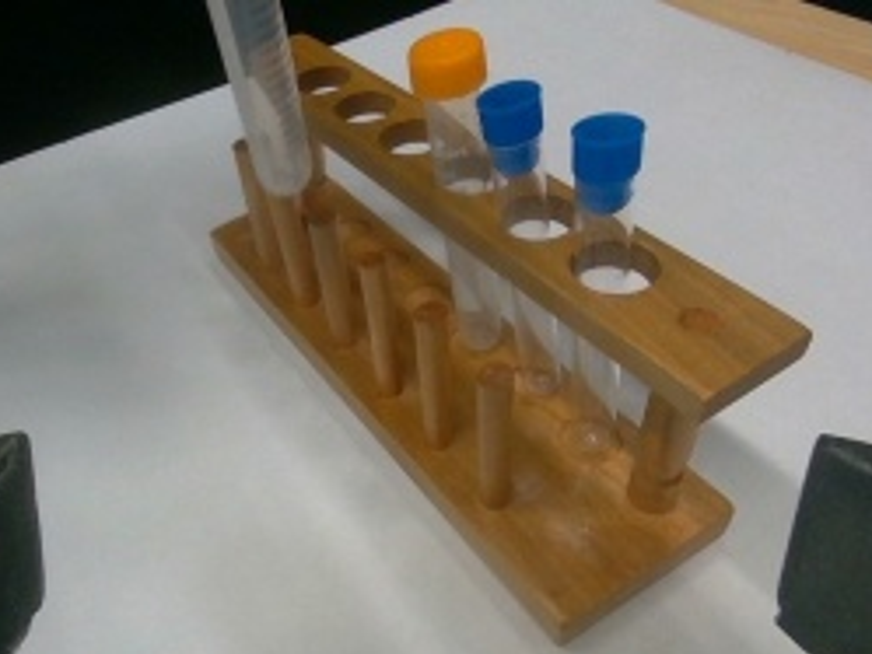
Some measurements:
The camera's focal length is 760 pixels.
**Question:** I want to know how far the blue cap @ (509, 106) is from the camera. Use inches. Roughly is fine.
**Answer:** 7in

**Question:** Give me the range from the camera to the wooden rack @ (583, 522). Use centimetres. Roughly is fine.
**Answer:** 23cm

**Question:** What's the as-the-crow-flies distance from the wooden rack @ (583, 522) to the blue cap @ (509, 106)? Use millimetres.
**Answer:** 121mm

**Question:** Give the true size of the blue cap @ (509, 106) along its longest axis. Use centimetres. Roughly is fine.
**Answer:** 2cm

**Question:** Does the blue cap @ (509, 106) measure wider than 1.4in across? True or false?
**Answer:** False

